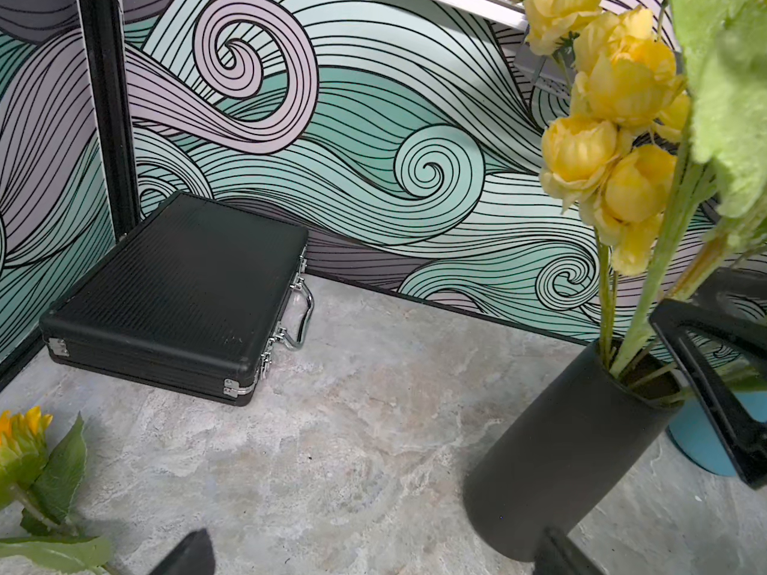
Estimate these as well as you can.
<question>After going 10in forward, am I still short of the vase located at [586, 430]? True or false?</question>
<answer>False.</answer>
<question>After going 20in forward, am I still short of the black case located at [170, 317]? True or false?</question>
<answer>False.</answer>
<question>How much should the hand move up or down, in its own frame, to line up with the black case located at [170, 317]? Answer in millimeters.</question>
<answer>Down 109mm.</answer>
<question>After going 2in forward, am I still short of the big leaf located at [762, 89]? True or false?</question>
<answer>True.</answer>
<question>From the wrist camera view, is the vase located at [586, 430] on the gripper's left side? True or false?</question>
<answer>False.</answer>
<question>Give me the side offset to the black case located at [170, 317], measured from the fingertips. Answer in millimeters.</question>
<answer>Left 213mm.</answer>
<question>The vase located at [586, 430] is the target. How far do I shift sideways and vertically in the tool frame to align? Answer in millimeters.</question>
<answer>Right 164mm, down 127mm.</answer>
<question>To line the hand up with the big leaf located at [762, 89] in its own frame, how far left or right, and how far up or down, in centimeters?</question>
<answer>Right 14.5cm, up 8.9cm.</answer>
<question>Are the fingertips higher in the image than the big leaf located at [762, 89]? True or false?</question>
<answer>False.</answer>
